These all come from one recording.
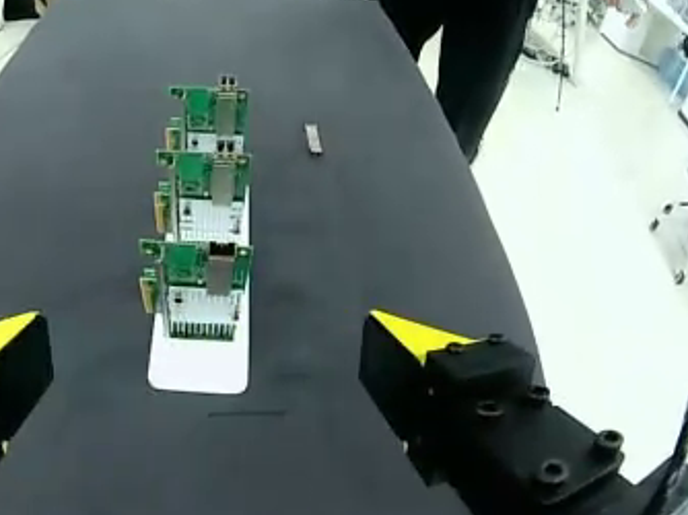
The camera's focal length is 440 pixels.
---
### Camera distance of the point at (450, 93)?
106.0 centimeters

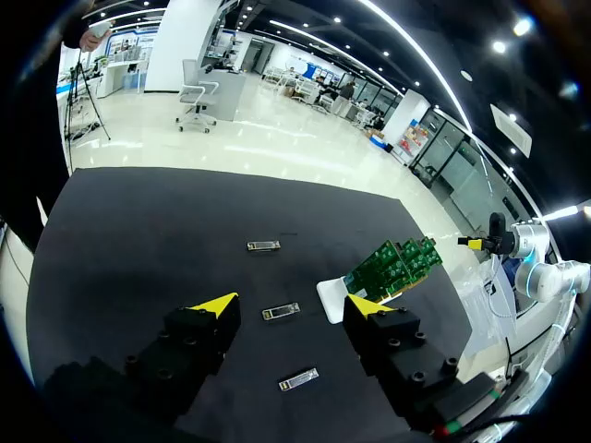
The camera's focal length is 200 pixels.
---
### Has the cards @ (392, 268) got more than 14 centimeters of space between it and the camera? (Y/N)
Y

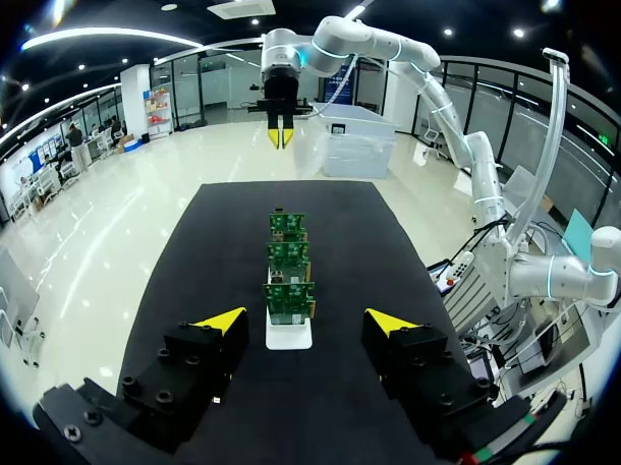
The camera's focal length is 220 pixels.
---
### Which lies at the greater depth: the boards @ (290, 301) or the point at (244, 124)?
The point at (244, 124)

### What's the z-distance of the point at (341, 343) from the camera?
34.5 centimeters

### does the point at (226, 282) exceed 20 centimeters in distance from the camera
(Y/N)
Y

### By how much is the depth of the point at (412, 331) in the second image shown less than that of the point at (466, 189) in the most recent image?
281.9 centimeters

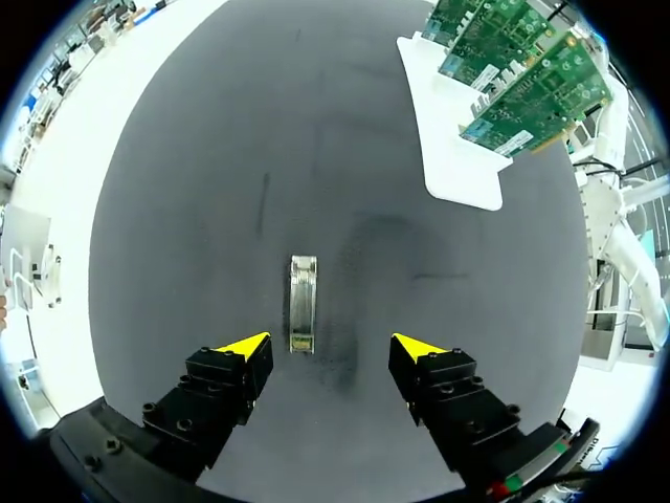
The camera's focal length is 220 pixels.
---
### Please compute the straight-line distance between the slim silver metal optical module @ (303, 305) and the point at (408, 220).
8.9 centimeters

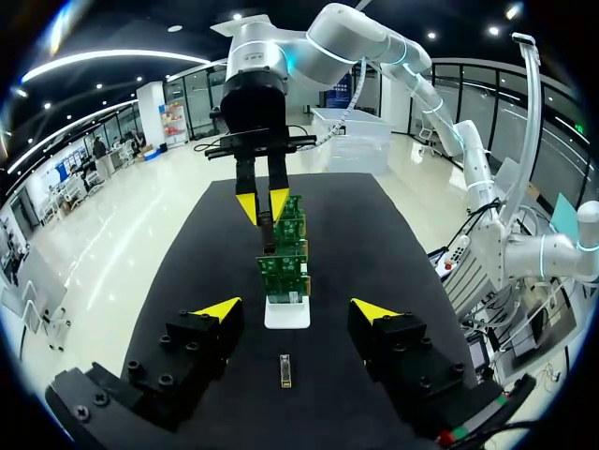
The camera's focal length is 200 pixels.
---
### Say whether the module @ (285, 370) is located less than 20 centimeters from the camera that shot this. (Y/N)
N

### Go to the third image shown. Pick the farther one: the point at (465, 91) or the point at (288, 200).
The point at (465, 91)

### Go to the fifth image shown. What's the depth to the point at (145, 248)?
157.8 centimeters

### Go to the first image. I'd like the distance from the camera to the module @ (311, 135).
51.8 centimeters

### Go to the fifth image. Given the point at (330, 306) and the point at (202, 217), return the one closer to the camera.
The point at (330, 306)

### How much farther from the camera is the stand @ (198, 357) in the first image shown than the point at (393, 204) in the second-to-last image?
19.4 centimeters

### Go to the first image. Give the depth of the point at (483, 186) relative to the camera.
176.4 centimeters

